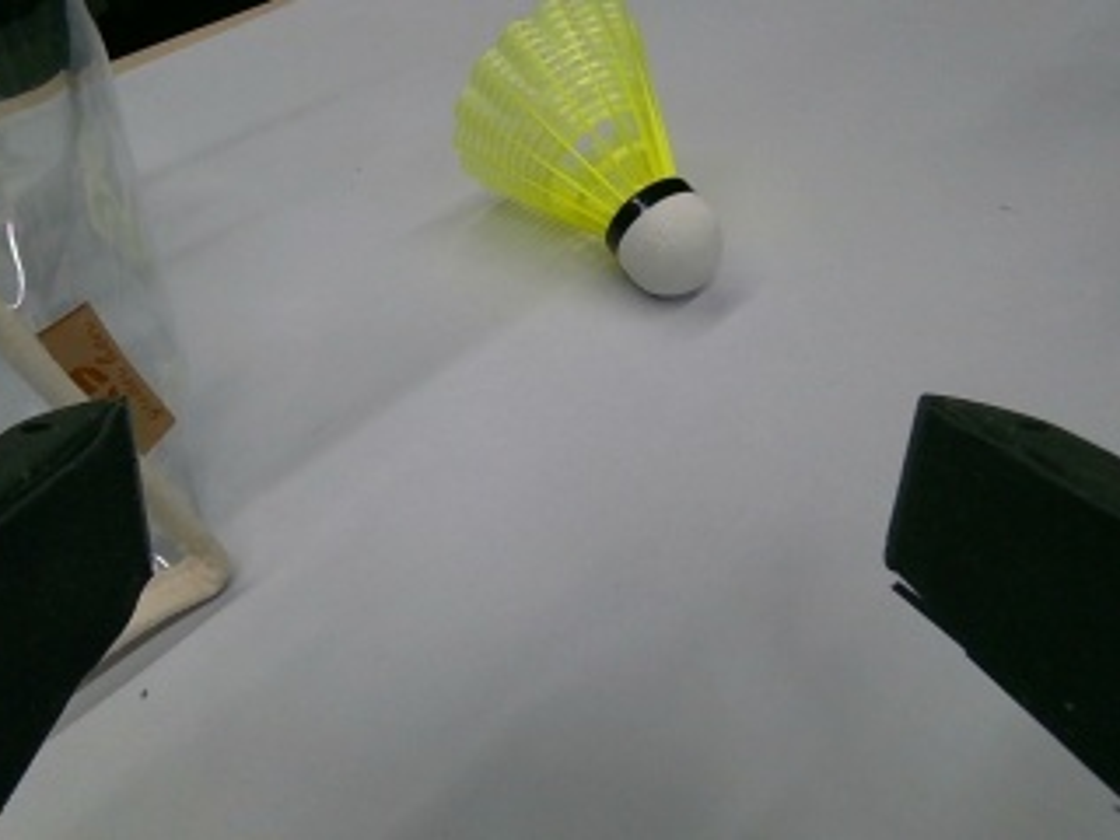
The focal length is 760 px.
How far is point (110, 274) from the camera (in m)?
0.249
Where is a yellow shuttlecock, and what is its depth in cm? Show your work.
Position in the image: (561, 131)
Edge pixels: (502, 195), (664, 128)
Apparent span = sqrt((664 - 502)^2 + (195 - 128)^2) = 175 px
Real span: about 4.9 cm
Distance = focal length * real span / apparent span = 760 * 4.9 / 175 = 21.3 cm
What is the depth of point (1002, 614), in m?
0.073
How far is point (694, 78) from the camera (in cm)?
30.3
